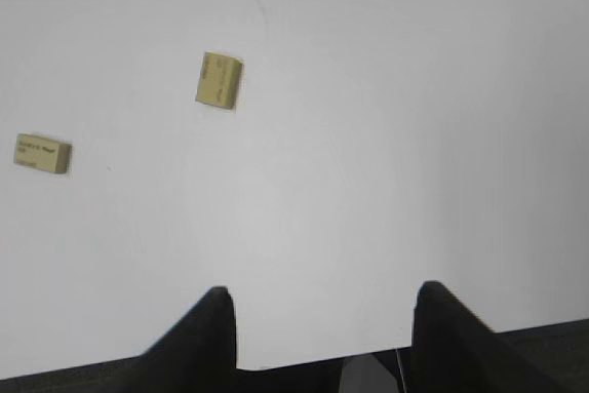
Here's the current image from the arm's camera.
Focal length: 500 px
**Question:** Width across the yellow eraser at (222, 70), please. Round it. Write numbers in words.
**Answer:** one inch

